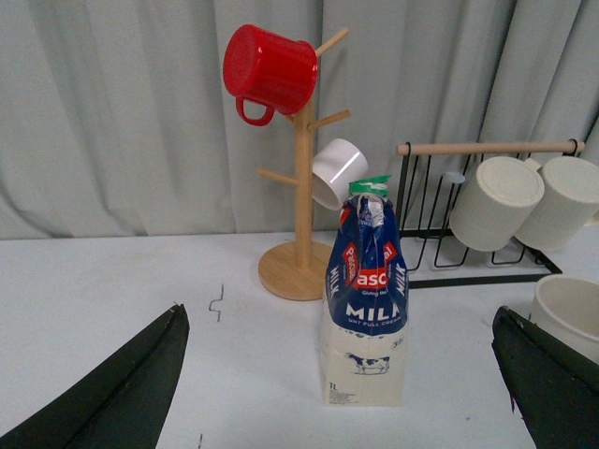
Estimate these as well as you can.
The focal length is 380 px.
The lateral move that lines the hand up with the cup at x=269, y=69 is 0.036 metres to the left.
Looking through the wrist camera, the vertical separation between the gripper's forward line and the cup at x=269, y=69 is 0.027 metres up.
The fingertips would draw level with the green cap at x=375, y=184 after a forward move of 0.186 metres.
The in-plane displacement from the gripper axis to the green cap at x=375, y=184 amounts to 0.049 metres to the right and 0.043 metres down.
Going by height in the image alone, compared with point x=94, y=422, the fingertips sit higher.
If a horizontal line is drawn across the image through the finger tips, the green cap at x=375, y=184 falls above it.
